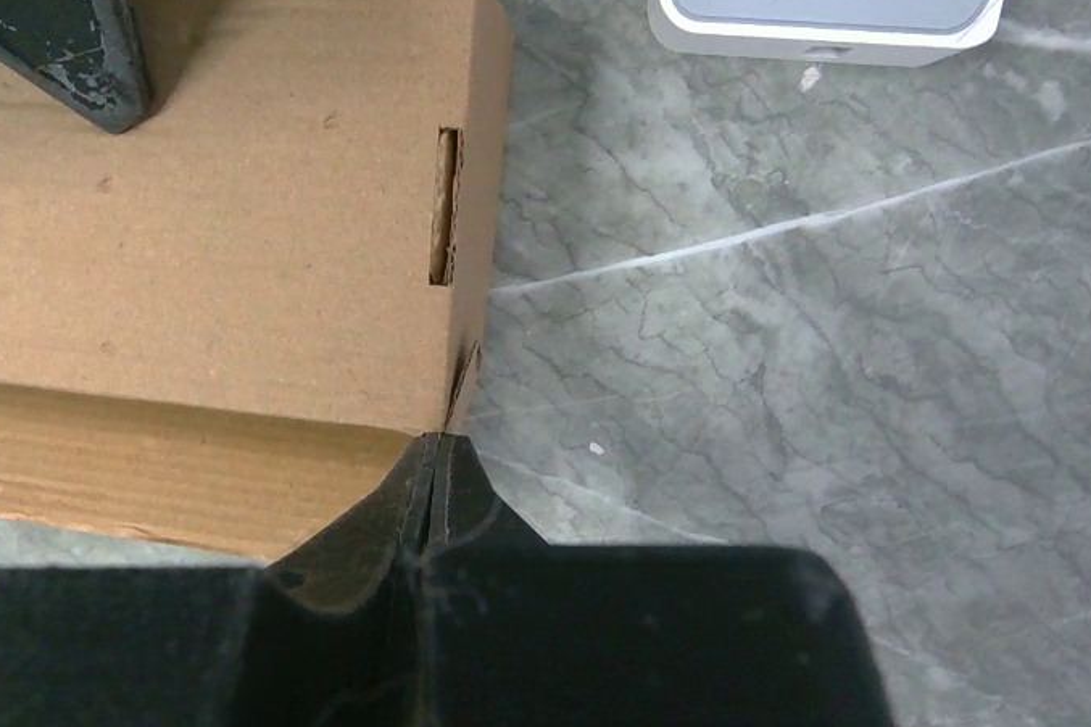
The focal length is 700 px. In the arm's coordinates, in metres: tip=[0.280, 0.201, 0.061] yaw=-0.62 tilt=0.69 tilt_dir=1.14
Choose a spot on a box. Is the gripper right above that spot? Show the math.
Box: at (128, 334)
Where the gripper would land: (478, 394)
Offset right in the picture ~ -0.068 m
Offset up in the picture ~ 0.024 m
Picture right, in the arm's axes = (cos(yaw), sin(yaw)) = (cos(-0.62), sin(-0.62)) = (0.814, -0.581)
Picture up, in the arm's axes = (-sin(yaw), cos(yaw)) = (0.581, 0.814)
Move = offset right * picture right + offset up * picture up = -0.068 * (0.814, -0.581) + 0.024 * (0.581, 0.814) = (-0.041, 0.059) m
Goal = tip + move = (0.280, 0.201) + (-0.041, 0.059) = (0.239, 0.260) m
Distance to move = sqrt((-0.041)**2 + 0.059**2) = 0.072 m
Lined up (within 0.02 m)? 0.072 >= 0.02, so no
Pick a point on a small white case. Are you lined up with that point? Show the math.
Small white case: at (821, 20)
Where the gripper would land: (478, 394)
Offset right in the picture ~ 0.077 m
Offset up in the picture ~ 0.089 m
Picture right, in the arm's axes = (cos(yaw), sin(yaw)) = (cos(-0.62), sin(-0.62)) = (0.814, -0.581)
Picture up, in the arm's axes = (-sin(yaw), cos(yaw)) = (0.581, 0.814)
Move = offset right * picture right + offset up * picture up = 0.077 * (0.814, -0.581) + 0.089 * (0.581, 0.814) = (0.114, 0.028) m
Goal = tip + move = (0.280, 0.201) + (0.114, 0.028) = (0.394, 0.229) m
Distance to move = sqrt(0.114**2 + 0.028**2) = 0.117 m
Lined up (within 0.02 m)? 0.117 >= 0.02, so no
